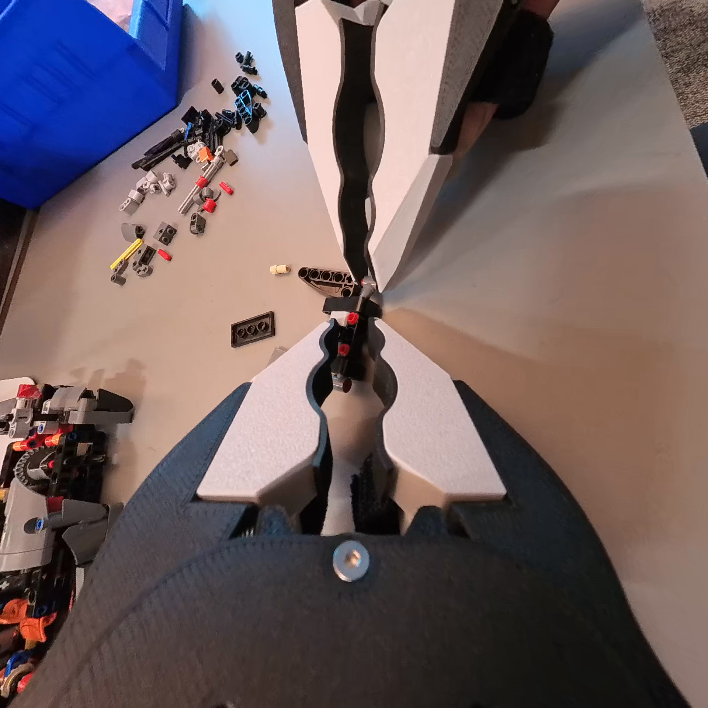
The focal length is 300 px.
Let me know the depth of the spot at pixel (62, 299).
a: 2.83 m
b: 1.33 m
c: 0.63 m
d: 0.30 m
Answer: d
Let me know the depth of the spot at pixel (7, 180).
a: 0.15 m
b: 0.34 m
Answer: b
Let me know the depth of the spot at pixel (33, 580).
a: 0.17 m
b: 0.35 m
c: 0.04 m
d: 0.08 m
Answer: a
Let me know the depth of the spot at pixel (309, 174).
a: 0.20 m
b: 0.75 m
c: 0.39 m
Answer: a
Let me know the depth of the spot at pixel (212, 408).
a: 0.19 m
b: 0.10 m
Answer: a
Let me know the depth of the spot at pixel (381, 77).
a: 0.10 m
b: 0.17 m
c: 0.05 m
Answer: a
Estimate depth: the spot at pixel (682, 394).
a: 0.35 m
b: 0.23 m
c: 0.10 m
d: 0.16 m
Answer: c
